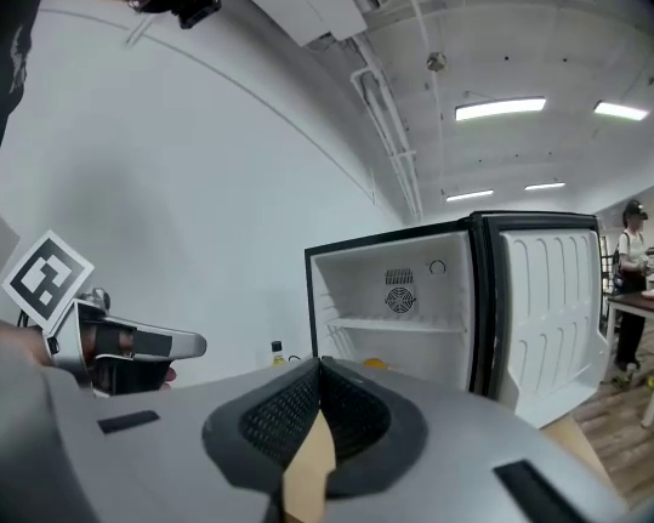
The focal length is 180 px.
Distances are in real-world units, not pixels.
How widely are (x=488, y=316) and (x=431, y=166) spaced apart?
162.69 inches

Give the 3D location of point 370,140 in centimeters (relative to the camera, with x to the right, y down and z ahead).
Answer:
(65.6, -181.8, 242.0)

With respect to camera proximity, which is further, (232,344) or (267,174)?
(267,174)

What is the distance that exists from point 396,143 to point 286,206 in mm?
1935

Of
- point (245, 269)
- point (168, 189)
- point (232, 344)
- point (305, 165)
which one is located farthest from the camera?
point (305, 165)

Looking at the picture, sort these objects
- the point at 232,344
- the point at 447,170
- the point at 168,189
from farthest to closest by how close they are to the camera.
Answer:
the point at 447,170 > the point at 232,344 > the point at 168,189

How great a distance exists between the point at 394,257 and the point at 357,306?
0.684ft

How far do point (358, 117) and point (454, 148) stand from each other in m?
2.053

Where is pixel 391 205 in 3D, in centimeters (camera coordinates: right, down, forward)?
(117.2, -102.0, 316.6)

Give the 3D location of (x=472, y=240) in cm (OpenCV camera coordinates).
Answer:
(24.6, -3.6, 26.1)

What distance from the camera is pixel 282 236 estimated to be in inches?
32.02

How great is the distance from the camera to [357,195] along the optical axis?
1.722m

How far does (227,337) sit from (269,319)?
193mm

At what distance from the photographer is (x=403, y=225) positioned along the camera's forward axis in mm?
4082

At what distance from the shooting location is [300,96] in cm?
105.5

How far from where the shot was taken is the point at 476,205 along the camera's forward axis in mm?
3519

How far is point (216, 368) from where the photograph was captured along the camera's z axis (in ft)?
1.567

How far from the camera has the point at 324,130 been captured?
1.304 metres

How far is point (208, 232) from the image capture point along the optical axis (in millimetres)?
523

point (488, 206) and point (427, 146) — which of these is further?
point (488, 206)

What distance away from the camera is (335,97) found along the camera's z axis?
1579 millimetres

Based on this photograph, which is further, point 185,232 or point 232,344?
point 232,344

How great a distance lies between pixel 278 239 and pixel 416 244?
1.953 ft
